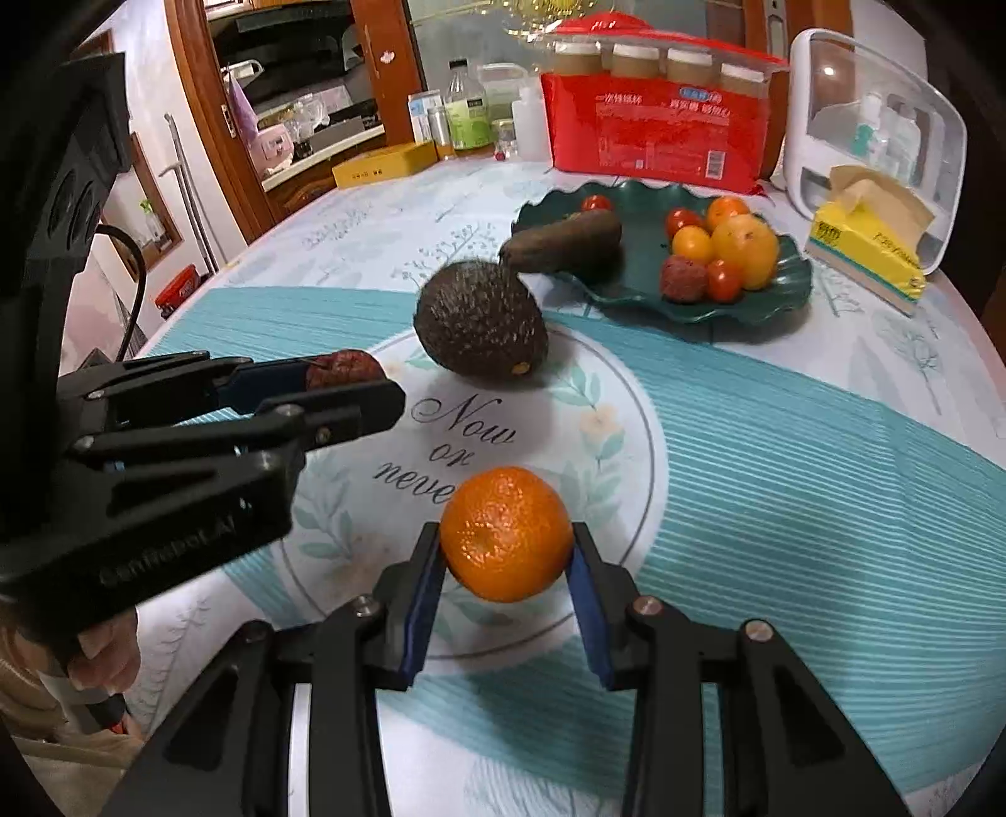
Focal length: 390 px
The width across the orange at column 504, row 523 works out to 3.8 cm.
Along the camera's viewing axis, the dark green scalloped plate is 31.1 cm out.
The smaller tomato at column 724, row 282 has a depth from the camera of 20.3 cm.
